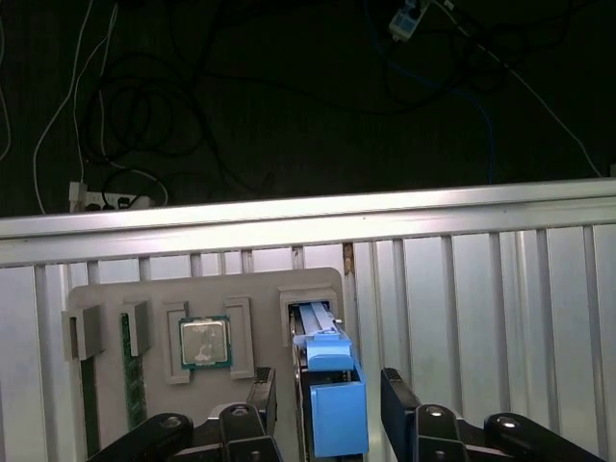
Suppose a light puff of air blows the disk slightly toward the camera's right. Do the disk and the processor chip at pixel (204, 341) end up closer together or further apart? further apart
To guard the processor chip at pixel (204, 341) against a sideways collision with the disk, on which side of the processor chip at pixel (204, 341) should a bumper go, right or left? right
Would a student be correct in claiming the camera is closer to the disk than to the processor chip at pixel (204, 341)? yes
